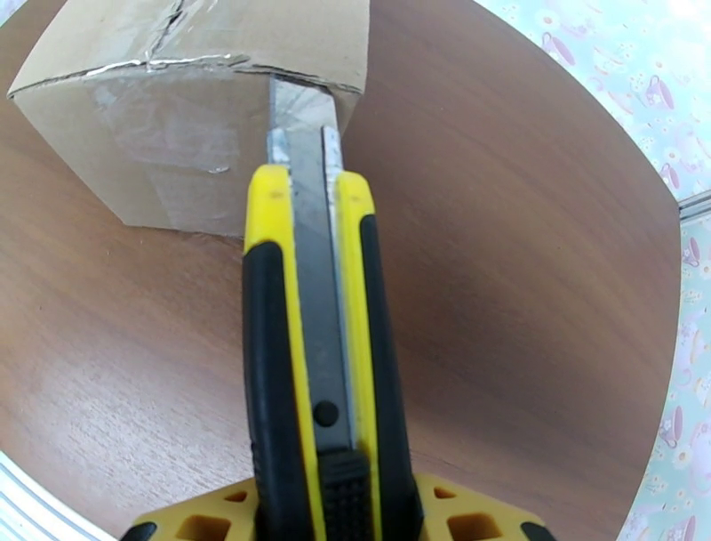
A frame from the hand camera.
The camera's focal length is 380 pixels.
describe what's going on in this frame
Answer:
A yellow and black box cutter points away from the camera, its blade tip at the edge of a taped cardboard box. The box sits on a brown wood-look surface with a curved edge. Yellow gripper parts show at the bottom, and a pale floral pattern is visible beyond the surface on the right.
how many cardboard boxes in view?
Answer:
Just one
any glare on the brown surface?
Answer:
Yes, a soft shine at lower left
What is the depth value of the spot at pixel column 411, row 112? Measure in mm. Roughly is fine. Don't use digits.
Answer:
Two hundred ninety-two millimetres.
